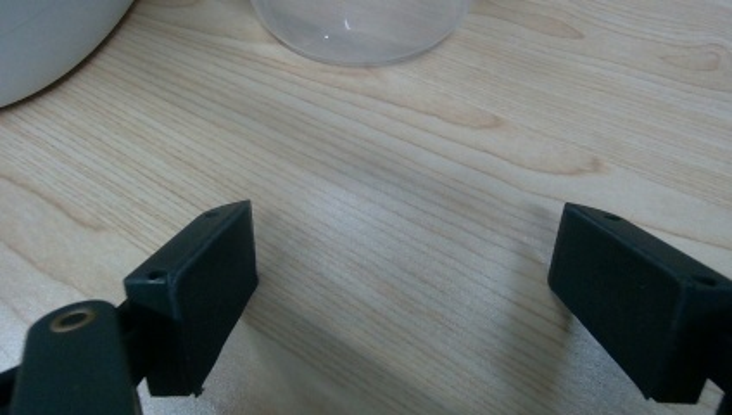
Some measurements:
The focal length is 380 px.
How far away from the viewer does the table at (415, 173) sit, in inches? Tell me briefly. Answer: The depth of the table at (415, 173) is 4.6in.
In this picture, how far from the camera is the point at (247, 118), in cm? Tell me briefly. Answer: The camera is separated from the point at (247, 118) by 12.9cm.
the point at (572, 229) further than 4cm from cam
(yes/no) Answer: Yes
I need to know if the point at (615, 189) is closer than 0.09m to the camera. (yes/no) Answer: No
